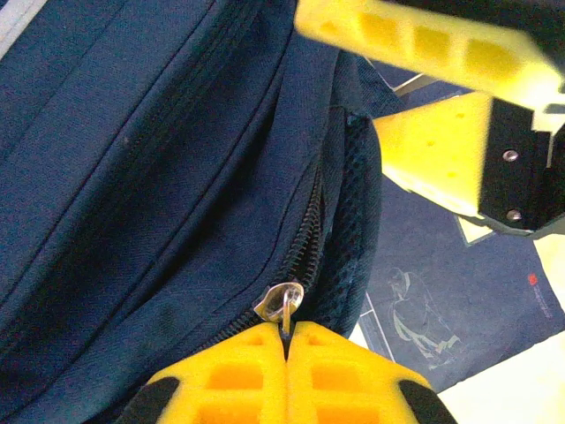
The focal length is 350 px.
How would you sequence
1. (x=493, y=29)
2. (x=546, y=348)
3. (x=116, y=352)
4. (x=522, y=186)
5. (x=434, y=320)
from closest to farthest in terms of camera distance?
(x=493, y=29), (x=116, y=352), (x=522, y=186), (x=434, y=320), (x=546, y=348)

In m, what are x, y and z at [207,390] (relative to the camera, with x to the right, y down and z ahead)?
(-0.013, 0.032, 0.061)

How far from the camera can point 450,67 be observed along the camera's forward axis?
6.6 cm

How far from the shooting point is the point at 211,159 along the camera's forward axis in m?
0.109

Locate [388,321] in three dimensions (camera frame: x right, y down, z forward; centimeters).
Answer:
(6.6, 6.8, 21.5)

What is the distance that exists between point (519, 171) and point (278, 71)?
0.345ft

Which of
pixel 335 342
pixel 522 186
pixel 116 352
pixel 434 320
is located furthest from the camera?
pixel 434 320

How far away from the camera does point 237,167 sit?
0.110 m

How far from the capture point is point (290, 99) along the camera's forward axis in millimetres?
107

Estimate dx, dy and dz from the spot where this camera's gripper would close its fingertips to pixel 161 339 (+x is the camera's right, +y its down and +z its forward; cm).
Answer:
(-3.6, 0.7, 0.5)

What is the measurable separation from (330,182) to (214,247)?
0.042 metres

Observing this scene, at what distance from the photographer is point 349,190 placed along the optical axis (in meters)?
0.112

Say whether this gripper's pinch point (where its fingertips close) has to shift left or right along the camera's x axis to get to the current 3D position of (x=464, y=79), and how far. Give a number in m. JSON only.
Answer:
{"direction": "right", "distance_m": 0.034}

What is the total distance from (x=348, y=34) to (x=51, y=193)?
3.53 inches

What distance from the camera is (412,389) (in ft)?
0.199

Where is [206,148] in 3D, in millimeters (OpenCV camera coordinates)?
(-24, -20, 110)

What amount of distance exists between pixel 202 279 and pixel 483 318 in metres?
0.205

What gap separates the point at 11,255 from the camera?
9.6 cm

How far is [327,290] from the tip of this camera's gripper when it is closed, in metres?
0.020

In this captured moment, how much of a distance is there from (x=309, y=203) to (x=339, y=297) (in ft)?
0.101

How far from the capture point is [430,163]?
0.499 ft

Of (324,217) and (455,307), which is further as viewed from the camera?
(455,307)

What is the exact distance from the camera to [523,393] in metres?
0.248

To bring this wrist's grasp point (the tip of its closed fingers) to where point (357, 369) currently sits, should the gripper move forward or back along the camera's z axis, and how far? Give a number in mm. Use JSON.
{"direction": "back", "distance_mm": 26}

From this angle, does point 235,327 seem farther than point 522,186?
No

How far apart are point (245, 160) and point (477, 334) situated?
204 mm

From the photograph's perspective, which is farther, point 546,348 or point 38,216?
point 546,348
